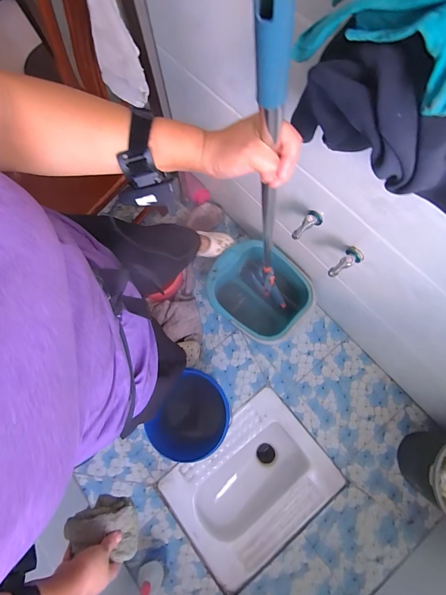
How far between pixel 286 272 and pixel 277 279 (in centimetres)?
4.6

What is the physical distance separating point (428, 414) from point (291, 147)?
1.224 meters

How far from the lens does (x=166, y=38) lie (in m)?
0.804

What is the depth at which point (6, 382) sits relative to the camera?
0.178 meters

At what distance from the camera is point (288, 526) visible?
3.717ft

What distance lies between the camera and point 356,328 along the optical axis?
3.876ft

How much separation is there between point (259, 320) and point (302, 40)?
961mm

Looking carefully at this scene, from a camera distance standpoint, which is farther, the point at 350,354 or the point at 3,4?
the point at 3,4

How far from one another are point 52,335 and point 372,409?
1.254m

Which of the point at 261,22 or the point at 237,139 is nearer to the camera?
the point at 261,22

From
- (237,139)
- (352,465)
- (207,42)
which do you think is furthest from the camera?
(352,465)

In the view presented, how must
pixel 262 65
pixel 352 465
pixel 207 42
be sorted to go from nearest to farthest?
pixel 262 65 → pixel 207 42 → pixel 352 465

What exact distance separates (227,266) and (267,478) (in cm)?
81.7

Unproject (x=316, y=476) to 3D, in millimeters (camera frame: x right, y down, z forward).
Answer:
(324, 624, 1164)

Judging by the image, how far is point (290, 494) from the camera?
1149 millimetres

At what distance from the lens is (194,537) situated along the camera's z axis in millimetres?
1114

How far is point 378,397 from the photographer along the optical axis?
1212 millimetres

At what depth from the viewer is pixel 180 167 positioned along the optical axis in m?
0.331

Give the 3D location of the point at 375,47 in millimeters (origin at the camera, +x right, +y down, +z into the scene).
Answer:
(137, -226, 274)

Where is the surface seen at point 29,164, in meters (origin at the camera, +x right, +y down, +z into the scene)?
(-0.202, -0.139, 0.303)

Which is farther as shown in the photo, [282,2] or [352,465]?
[352,465]

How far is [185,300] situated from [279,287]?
368mm

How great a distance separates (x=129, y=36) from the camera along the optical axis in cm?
62.2
